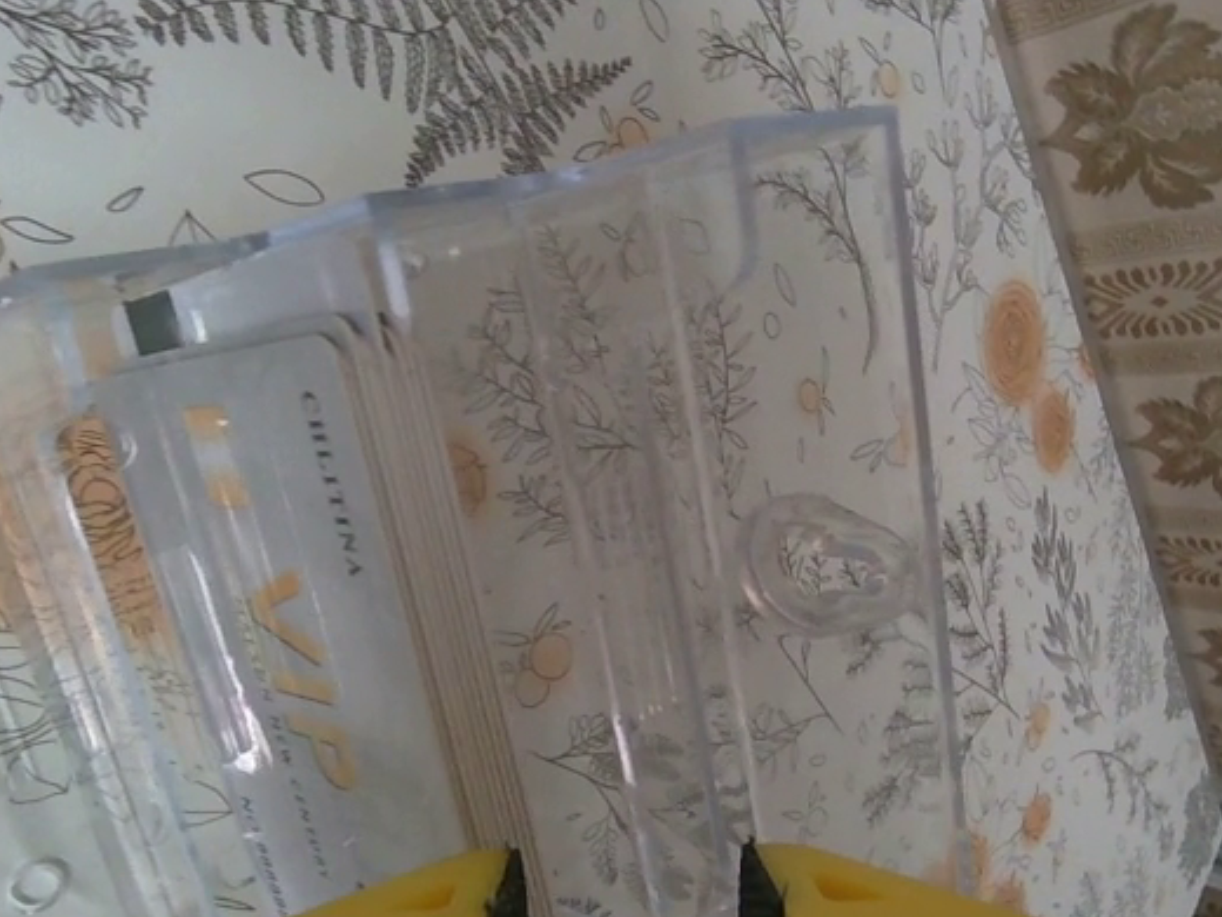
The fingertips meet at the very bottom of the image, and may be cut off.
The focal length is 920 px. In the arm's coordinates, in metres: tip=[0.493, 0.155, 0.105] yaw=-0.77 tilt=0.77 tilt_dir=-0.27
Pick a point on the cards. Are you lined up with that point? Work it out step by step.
Cards: at (278, 657)
Going straight down, the gripper lands at: (306, 709)
Error right in the image ≈ -0.022 m
Error up in the image ≈ 0.022 m
Image right, in the arm's axes = (cos(yaw), sin(yaw)) = (cos(-0.77), sin(-0.77)) = (0.718, -0.696)
Image up, in the arm's axes = (-sin(yaw), cos(yaw)) = (0.696, 0.718)
Move = error right × image right + error up × image up = -0.022 × (0.718, -0.696) + 0.022 × (0.696, 0.718) = (0.000, 0.031) m
Target = tip + move = (0.493, 0.155) + (0.000, 0.031) = (0.493, 0.186) m
Length of the move = √(0.000² + 0.031²) = 0.031 m
Lined up (within 0.02 m)? 0.031 ≥ 0.02, so no
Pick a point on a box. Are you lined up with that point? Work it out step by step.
Box: at (642, 445)
Going straight down, the gripper lands at: (306, 709)
Error right in the image ≈ 0.076 m
Error up in the image ≈ 0.045 m
Image right, in the arm's axes = (cos(yaw), sin(yaw)) = (cos(-0.77), sin(-0.77)) = (0.718, -0.696)
Image up, in the arm's axes = (-sin(yaw), cos(yaw)) = (0.696, 0.718)
Move = error right × image right + error up × image up = 0.076 × (0.718, -0.696) + 0.045 × (0.696, 0.718) = (0.086, -0.021) m
Target = tip + move = (0.493, 0.155) + (0.086, -0.021) = (0.579, 0.134) m
Length of the move = √(0.086² + (-0.021)²) = 0.089 m
Lined up (within 0.02 m)? 0.089 ≥ 0.02, so no
